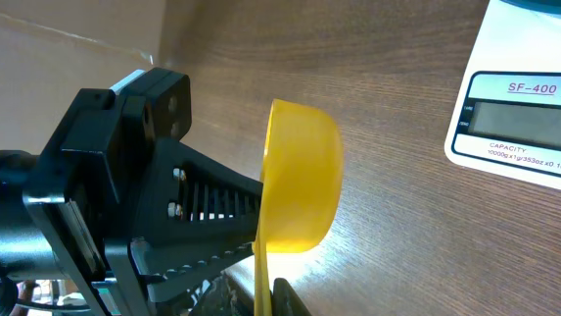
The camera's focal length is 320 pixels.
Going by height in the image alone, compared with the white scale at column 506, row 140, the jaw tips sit lower.
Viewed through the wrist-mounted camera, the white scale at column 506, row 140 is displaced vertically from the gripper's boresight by 0.8 cm up.
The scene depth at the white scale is 20.0 cm.
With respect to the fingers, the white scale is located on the right.
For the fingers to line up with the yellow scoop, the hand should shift 1.9 cm to the right.
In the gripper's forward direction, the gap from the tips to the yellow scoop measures 4.4 cm.
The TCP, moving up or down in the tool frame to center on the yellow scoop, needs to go 2.2 cm up.
